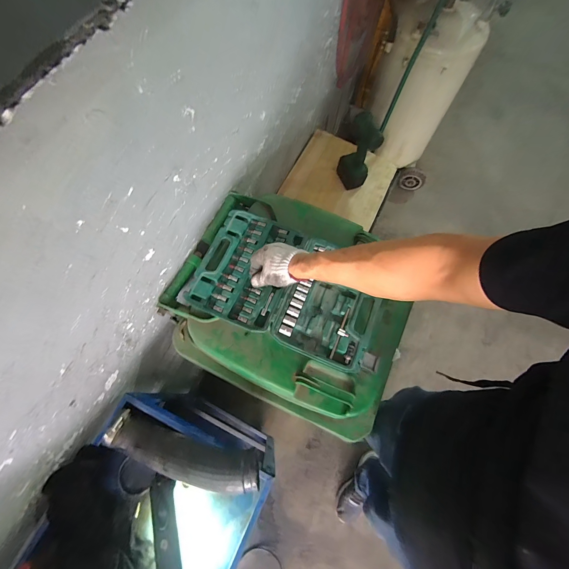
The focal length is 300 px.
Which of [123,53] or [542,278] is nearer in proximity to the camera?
[542,278]

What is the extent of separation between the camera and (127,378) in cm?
69.3

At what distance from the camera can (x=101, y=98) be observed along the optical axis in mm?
365

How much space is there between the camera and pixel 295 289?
630 millimetres

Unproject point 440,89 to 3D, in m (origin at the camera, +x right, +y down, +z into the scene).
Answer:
(0.676, -0.846, 1.300)

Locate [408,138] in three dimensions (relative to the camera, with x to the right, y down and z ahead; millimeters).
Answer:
(607, -715, 1461)

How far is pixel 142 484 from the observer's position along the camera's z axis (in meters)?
0.641

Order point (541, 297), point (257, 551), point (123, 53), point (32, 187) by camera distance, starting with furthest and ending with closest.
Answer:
point (257, 551)
point (123, 53)
point (32, 187)
point (541, 297)

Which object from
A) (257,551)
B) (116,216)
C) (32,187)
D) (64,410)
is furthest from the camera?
(257,551)

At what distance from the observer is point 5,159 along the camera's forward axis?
0.303 m

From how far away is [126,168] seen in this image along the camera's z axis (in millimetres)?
444

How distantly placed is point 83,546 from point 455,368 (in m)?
1.426

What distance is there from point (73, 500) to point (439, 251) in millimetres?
788

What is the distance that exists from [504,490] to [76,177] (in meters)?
0.585

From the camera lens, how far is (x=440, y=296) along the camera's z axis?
39.6cm

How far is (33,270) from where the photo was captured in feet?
1.226

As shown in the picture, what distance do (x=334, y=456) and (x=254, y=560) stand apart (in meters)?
0.476

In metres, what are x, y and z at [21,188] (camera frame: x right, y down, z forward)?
(-0.286, -0.105, 0.326)

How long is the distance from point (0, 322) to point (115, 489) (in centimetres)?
46.6

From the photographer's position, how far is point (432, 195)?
1.874 metres

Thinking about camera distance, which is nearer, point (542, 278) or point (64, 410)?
point (542, 278)

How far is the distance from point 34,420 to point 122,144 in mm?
450

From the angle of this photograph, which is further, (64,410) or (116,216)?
(64,410)
